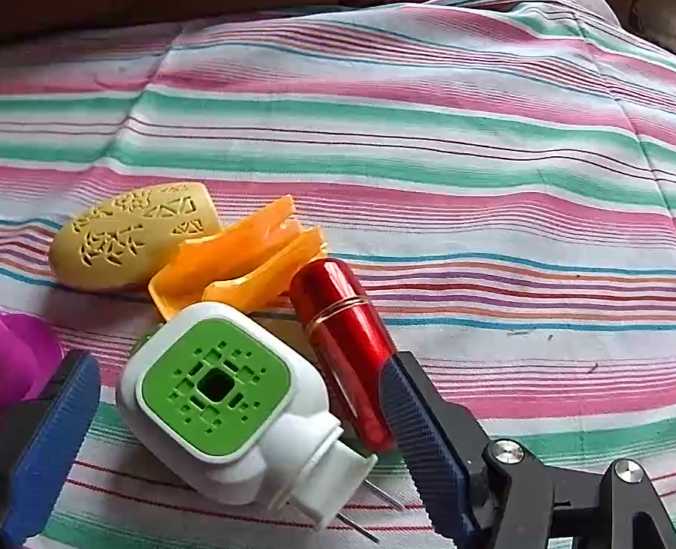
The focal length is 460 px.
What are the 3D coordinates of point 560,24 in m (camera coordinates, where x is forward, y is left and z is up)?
(0.328, -0.208, 0.206)

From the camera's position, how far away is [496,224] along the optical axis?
0.213 meters

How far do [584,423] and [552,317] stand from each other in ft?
0.161

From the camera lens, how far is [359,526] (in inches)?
5.50

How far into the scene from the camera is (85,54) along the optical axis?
275 mm

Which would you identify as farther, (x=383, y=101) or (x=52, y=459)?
(x=383, y=101)

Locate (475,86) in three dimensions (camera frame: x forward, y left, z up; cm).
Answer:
(27.1, -9.3, 11.6)

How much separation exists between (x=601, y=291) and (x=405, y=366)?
0.142m

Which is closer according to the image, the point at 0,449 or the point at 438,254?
the point at 0,449

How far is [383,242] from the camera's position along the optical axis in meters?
0.206

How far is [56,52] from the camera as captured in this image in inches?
10.88

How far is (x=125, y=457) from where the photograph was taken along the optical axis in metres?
0.143

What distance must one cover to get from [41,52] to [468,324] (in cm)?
35.4

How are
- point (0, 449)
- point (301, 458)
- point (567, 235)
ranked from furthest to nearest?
point (567, 235) → point (301, 458) → point (0, 449)

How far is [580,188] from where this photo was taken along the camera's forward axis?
231 mm

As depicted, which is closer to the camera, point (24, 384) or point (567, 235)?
point (24, 384)

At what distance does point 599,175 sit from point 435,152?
0.105 meters

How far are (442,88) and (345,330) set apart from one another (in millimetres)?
183

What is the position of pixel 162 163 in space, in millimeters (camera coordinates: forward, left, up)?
(221, 90, 57)

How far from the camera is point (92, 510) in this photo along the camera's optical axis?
13.0 cm

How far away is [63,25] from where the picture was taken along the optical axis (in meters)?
0.280

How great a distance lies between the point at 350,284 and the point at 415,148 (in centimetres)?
10.5

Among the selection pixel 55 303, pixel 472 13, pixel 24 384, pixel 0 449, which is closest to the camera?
pixel 0 449
